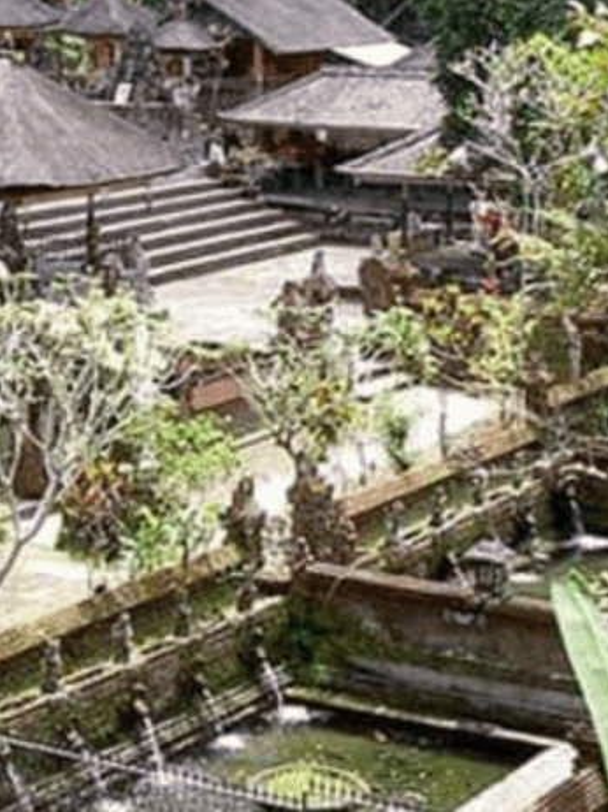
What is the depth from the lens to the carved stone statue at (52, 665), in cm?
1516.4
